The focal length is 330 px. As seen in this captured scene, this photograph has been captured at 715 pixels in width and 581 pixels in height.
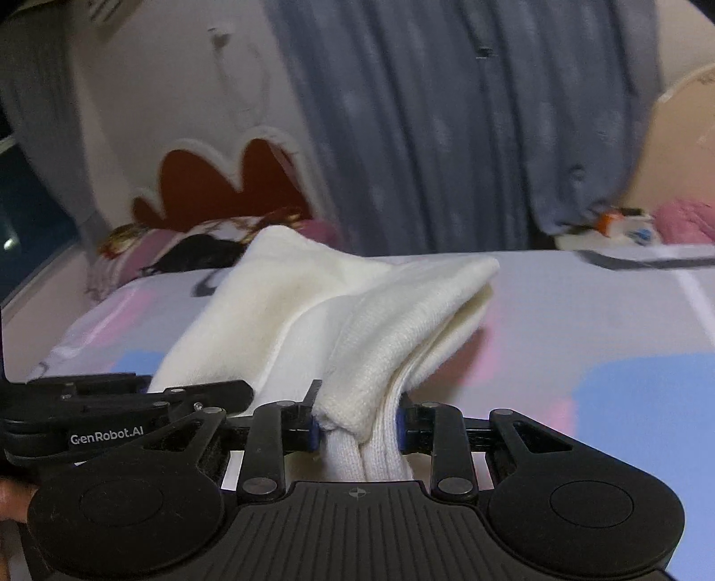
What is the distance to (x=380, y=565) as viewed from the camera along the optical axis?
0.128 feet

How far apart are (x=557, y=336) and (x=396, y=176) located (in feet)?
3.374

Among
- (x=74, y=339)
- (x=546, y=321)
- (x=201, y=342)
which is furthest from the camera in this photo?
(x=74, y=339)

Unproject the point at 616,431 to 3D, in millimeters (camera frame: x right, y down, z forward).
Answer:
(174, 81, 162)

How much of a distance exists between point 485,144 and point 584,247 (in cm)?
48.7

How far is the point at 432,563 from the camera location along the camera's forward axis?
39 mm

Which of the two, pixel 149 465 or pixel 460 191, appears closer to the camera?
pixel 149 465

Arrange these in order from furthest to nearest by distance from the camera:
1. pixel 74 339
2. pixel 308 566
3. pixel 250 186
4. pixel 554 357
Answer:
pixel 250 186
pixel 74 339
pixel 554 357
pixel 308 566

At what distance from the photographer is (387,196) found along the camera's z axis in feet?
3.894

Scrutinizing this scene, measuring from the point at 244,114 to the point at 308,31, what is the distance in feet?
1.721

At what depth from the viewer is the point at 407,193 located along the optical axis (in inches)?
45.93

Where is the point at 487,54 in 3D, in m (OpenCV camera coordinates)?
(0.416, -0.820, 0.772)

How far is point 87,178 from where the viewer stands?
1.490 metres

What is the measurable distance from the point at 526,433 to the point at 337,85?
1.210 meters

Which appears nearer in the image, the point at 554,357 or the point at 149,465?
the point at 149,465

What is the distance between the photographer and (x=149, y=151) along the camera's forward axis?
4.926 feet

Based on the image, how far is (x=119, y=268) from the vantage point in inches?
51.48

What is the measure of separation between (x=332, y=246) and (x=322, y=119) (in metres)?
0.539

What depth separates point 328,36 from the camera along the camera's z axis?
0.846m

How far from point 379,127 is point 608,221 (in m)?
0.853

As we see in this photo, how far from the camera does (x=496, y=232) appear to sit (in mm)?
1180

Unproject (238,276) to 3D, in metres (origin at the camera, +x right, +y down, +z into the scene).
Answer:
(-0.078, -0.022, 0.208)

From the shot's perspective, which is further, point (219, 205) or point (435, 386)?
point (219, 205)
